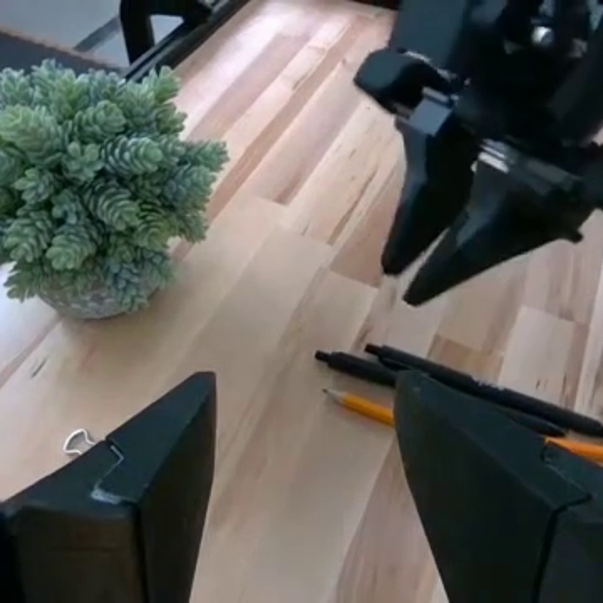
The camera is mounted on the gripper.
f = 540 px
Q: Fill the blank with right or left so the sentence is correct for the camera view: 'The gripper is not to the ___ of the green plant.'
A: Left
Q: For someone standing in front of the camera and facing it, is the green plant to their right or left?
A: Right
